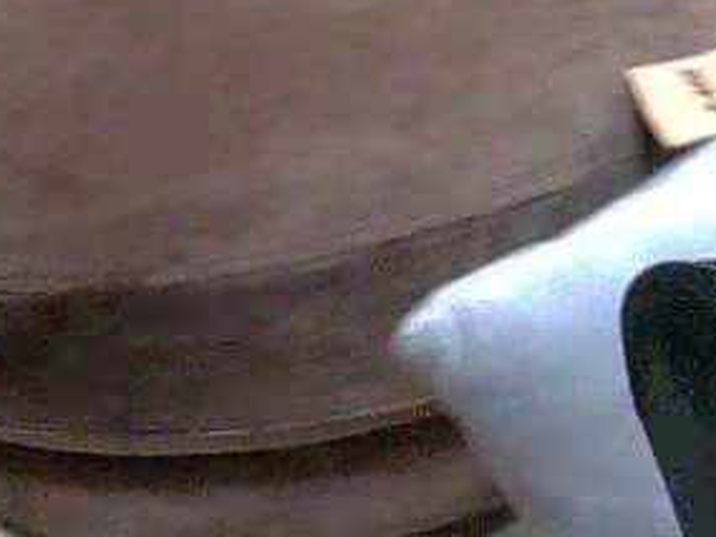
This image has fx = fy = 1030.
range to point (18,79) (cm) ... 46.2
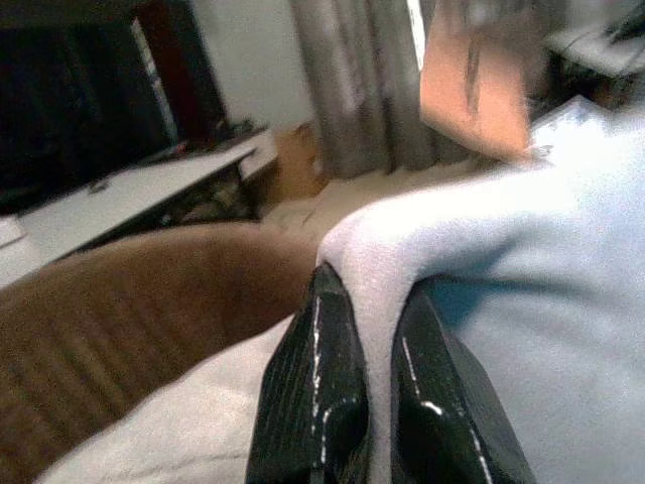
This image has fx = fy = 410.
range to point (596,216) (cm) ... 11.3
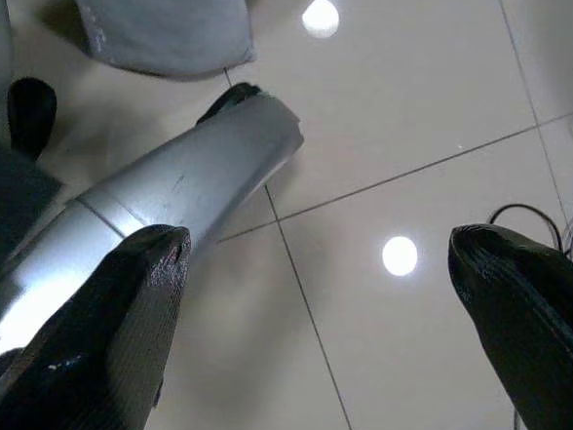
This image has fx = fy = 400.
range to point (183,59) (cm) ... 57.8
